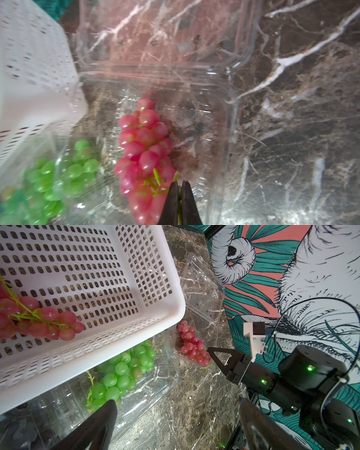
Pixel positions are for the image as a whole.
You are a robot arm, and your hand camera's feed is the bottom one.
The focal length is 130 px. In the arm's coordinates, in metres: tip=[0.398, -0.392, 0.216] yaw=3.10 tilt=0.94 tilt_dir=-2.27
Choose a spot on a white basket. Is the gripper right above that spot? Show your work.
White basket: at (156, 326)
Spot straight below the gripper: (123, 385)
Gap right in the image: about 0.031 m
Gap up in the image: about 0.083 m
Image right, in the arm's axes = (cos(yaw), sin(yaw)) = (cos(3.10), sin(3.10)) = (-0.999, 0.042)
Image up, in the arm's axes = (-sin(yaw), cos(yaw)) = (-0.042, -0.999)
Move = gap right * image right + gap up * image up = 0.031 * (-0.999, 0.042) + 0.083 * (-0.042, -0.999) = (-0.034, -0.082) m
New position = tip + move = (0.398, -0.392) + (-0.034, -0.082) = (0.364, -0.474) m
Distance to move = sqrt((-0.034)^2 + (-0.082)^2) = 0.089 m
Lined up (within 0.02 m)? 0.089 >= 0.02, so no
